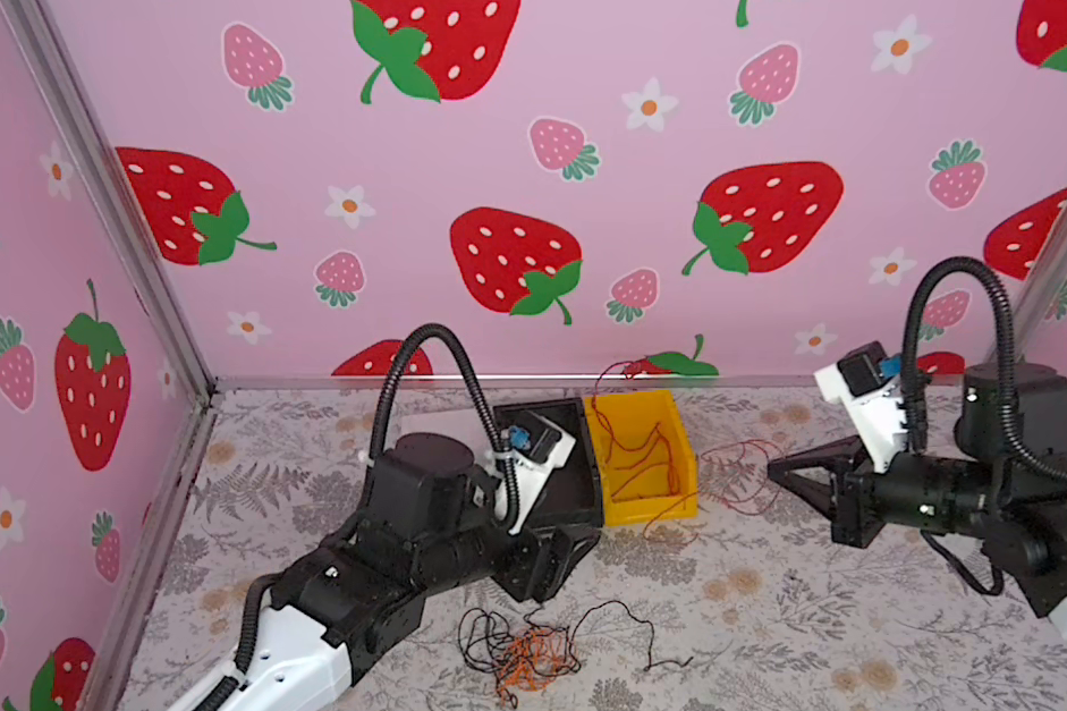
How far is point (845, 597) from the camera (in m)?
1.01
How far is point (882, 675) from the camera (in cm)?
94.3
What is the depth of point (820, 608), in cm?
99.7
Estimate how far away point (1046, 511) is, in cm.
52.0
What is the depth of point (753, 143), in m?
0.99
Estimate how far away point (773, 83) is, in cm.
93.6
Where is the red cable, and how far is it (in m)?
(629, 449), 1.144 m
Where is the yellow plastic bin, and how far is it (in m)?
(646, 465), 1.102 m
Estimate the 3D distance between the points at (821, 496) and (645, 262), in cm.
53.4
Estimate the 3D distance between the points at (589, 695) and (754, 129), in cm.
68.5
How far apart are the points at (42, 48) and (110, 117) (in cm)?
10.7
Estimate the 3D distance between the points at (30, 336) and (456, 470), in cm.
59.9
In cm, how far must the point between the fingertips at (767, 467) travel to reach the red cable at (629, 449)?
43.8
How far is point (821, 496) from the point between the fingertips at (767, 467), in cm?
5.3
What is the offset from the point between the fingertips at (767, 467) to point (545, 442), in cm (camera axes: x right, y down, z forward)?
-19.0, -2.0, -7.6
